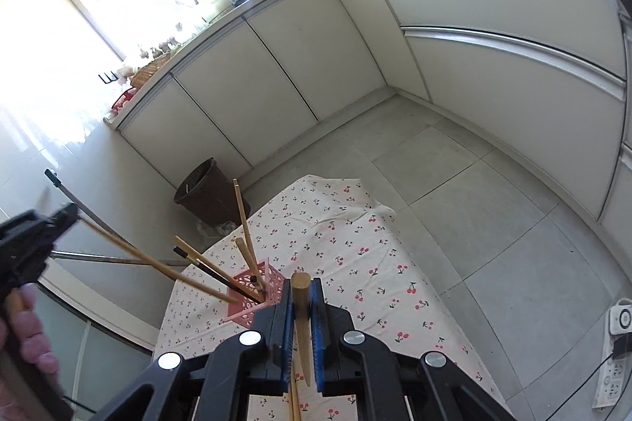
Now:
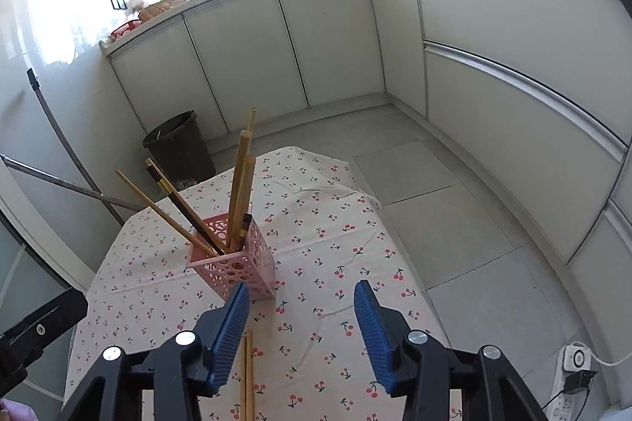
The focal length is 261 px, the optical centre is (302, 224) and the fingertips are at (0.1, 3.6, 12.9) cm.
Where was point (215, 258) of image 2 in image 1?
[248, 310]
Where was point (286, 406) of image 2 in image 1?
[326, 419]
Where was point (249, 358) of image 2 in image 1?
[293, 383]
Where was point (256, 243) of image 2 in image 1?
[279, 288]
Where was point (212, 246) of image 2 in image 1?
[246, 296]
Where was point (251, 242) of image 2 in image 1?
[275, 289]
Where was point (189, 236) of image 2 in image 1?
[222, 296]
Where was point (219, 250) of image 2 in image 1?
[253, 298]
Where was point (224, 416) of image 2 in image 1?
out of view
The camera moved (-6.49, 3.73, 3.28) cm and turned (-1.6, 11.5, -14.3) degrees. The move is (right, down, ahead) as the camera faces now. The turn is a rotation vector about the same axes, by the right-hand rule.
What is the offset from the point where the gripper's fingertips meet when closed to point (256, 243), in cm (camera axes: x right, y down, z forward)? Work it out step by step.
Match in image 1: (279, 288)
Lens distortion: small
Corrected for the turn = (279, 288) rotated by (1.6, -11.5, 14.3) degrees = (210, 268)
Parallax in x = 210 − 256 = -46 px
Pixels from centre = 210 − 302 = -92 px
Depth = (focal length × move right − pixels from centre × move ahead) / parallax = (261 × (-6.49) − (-92) × 3.28) / (-46) = (-1693.89 − (-301.76)) / (-46) = -1392.13 / (-46) = 30.3 cm
Right of the camera = (x − centre x) × depth / focal length = (256 − 302) × 30.3 / 261 = -5.3 cm
Down from the camera = (y − centre y) × depth / focal length = (243 − 224) × 30.3 / 261 = 2.2 cm
From the fingertips = (right, down, depth) − fingertips = (-5.3, 2.2, 30.3) − (0.1, 3.6, 12.9) = (-5.4, -1.4, 17.4) cm
Between the fingers? no
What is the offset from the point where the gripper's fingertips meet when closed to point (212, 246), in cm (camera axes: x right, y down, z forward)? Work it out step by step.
Match in image 1: (246, 296)
Lens distortion: small
Corrected for the turn = (246, 296) rotated by (1.6, -11.5, 14.3) degrees = (172, 269)
Parallax in x = 172 − 212 = -40 px
Pixels from centre = 172 − 302 = -130 px
Depth = (focal length × move right − pixels from centre × move ahead) / parallax = (261 × (-6.49) − (-130) × 3.28) / (-40) = (-1693.89 − (-426.4)) / (-40) = -1267.49 / (-40) = 31.7 cm
Right of the camera ≈ -11.4 cm
Down from the camera ≈ 2.8 cm
From the fingertips = (right, down, depth) − fingertips = (-11.4, 2.8, 31.7) − (0.1, 3.6, 12.9) = (-11.5, -0.8, 18.8) cm
Between the fingers? no
